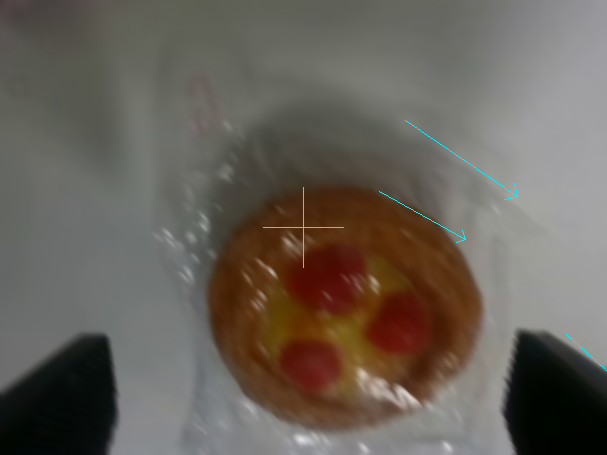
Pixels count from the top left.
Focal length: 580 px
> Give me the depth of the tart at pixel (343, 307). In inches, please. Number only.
5.6
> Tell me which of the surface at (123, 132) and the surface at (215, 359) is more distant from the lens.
surface at (215, 359)
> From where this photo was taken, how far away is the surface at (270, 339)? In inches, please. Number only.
5.8
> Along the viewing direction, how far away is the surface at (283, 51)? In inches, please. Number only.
5.6
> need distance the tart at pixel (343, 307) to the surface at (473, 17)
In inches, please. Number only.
3.0
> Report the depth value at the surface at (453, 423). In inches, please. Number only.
7.3
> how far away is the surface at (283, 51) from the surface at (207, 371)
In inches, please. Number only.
3.8
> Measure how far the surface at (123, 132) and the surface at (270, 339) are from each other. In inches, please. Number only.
2.6
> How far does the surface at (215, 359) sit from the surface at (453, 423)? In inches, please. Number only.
3.1
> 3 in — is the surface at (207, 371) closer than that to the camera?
no
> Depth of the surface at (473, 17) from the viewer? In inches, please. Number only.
5.5
